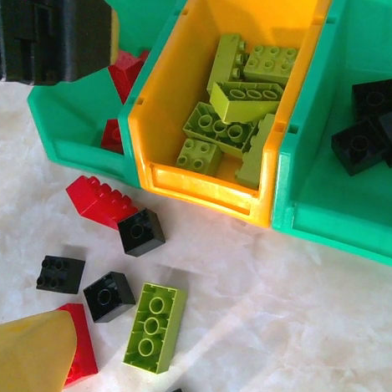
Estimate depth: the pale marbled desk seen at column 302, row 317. around 25.0 centimeters
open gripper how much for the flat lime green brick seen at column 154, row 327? around 3.7 centimeters
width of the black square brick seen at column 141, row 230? around 3.6 centimeters
